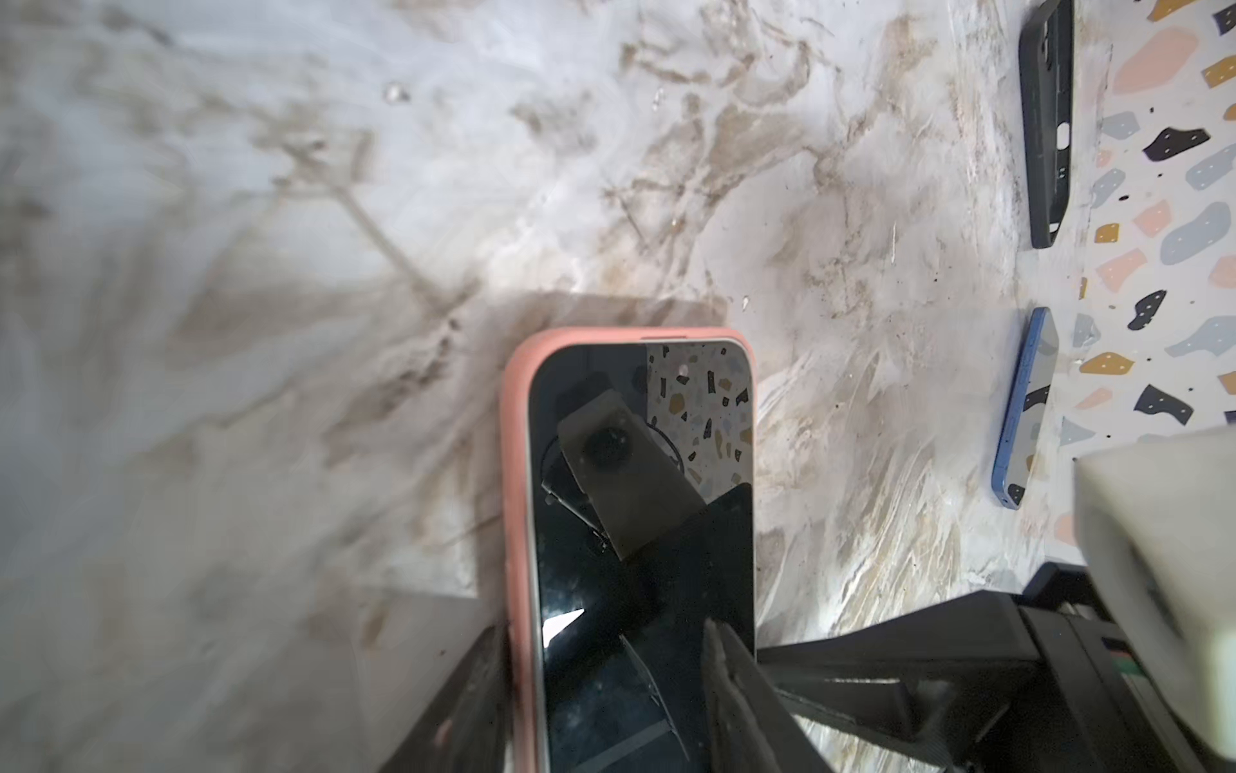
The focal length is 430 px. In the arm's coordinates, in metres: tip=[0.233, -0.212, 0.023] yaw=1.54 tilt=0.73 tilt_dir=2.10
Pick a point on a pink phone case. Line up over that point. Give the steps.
Pink phone case: pixel (515, 469)
Spot straight below the gripper: (592, 646)
Error right in the picture: about -0.016 m
Error up in the picture: about 0.040 m
Picture right, in the arm's axes = (cos(yaw), sin(yaw)) = (cos(1.54), sin(1.54)) = (0.031, 1.000)
Picture up, in the arm's axes = (-sin(yaw), cos(yaw)) = (-1.000, 0.031)
Move = error right * picture right + error up * picture up = -0.016 * (0.031, 1.000) + 0.040 * (-1.000, 0.031) = (-0.040, -0.015) m
Target = tip + move = (0.233, -0.212) + (-0.040, -0.015) = (0.193, -0.227) m
Length of the move = sqrt((-0.040)^2 + (-0.015)^2) = 0.043 m
Lined up to begin with (within 0.02 m)? 0.043 >= 0.02, so no
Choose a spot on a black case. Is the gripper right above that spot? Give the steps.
Black case: pixel (1047, 127)
Spot straight below the gripper: (592, 646)
Error right in the picture: about 0.383 m
Error up in the picture: about 0.207 m
Picture right, in the arm's axes = (cos(yaw), sin(yaw)) = (cos(1.54), sin(1.54)) = (0.031, 1.000)
Picture up, in the arm's axes = (-sin(yaw), cos(yaw)) = (-1.000, 0.031)
Move = error right * picture right + error up * picture up = 0.383 * (0.031, 1.000) + 0.207 * (-1.000, 0.031) = (-0.195, 0.389) m
Target = tip + move = (0.233, -0.212) + (-0.195, 0.389) = (0.038, 0.177) m
Length of the move = sqrt((-0.195)^2 + 0.389^2) = 0.435 m
Lined up (within 0.02 m)? 0.435 >= 0.02, so no
